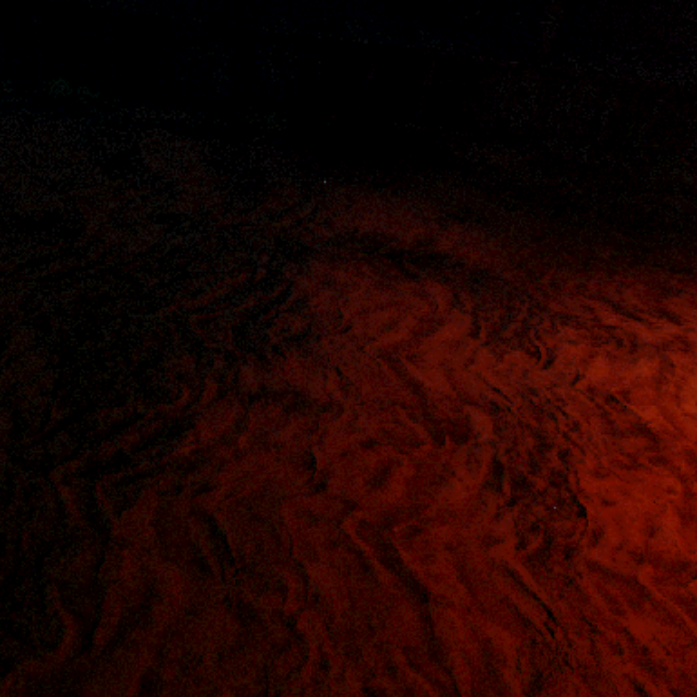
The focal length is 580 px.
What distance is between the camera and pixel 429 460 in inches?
124

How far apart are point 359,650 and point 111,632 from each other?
0.96m

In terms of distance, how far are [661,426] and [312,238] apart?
300 cm

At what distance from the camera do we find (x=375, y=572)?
254 cm

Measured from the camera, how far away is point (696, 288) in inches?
209

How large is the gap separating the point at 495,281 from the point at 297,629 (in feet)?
11.2

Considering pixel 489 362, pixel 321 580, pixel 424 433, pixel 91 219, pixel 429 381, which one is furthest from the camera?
pixel 91 219

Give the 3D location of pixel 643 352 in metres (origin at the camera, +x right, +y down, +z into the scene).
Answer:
(2.15, 0.03, 4.34)

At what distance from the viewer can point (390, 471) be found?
3021 millimetres

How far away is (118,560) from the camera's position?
2.37 m

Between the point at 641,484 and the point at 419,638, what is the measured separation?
1660 millimetres

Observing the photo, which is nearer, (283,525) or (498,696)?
(498,696)

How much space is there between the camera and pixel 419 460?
313cm

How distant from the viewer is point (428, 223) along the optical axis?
5.59m

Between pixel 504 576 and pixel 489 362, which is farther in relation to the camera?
pixel 489 362

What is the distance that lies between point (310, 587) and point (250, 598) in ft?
0.84

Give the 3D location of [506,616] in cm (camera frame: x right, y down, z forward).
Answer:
(67, 115, 249)

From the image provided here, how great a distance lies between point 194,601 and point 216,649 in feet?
0.71

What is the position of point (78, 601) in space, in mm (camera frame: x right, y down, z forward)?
(-1075, 1005, 2236)

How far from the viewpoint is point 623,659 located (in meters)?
2.38

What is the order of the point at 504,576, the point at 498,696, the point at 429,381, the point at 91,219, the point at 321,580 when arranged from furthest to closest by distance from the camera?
the point at 91,219, the point at 429,381, the point at 504,576, the point at 321,580, the point at 498,696

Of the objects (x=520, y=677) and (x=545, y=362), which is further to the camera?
(x=545, y=362)

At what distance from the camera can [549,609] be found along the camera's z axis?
2.52 metres
